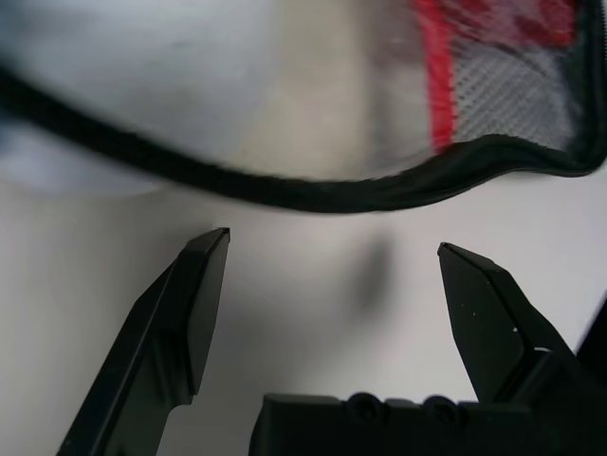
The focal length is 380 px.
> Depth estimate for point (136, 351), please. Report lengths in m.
0.073 m
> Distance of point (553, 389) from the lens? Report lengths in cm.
7.7 cm
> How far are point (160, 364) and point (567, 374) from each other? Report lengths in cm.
8.3 cm
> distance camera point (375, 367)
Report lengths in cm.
16.3 cm
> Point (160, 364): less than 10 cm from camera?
yep
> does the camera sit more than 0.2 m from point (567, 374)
nope
